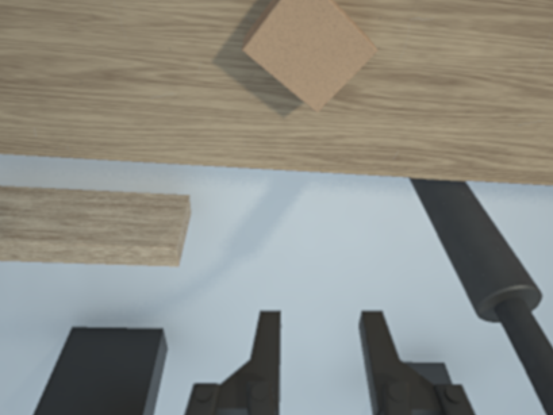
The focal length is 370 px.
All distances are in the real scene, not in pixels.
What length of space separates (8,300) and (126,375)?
0.713 m

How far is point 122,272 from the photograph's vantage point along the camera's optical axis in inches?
70.32

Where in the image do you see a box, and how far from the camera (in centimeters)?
(307, 41), 26.4 centimeters

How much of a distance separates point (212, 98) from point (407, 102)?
17.4 centimetres

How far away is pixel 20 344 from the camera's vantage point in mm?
2183

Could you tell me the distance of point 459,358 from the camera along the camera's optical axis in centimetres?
245.0

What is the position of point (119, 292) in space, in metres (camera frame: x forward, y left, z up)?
(1.888, 0.799, -0.435)

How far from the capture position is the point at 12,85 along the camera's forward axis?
0.315 m

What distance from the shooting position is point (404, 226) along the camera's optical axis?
1.627 meters

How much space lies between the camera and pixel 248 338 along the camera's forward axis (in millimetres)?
2210

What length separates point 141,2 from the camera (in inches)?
10.87

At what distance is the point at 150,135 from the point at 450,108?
279 mm

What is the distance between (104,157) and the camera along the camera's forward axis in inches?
14.27

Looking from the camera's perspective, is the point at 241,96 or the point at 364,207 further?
the point at 364,207

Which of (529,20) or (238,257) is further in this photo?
(238,257)

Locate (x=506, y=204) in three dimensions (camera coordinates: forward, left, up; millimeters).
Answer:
(1556, -988, 12)

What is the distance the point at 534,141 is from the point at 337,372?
249.2 centimetres

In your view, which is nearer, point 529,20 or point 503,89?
point 529,20
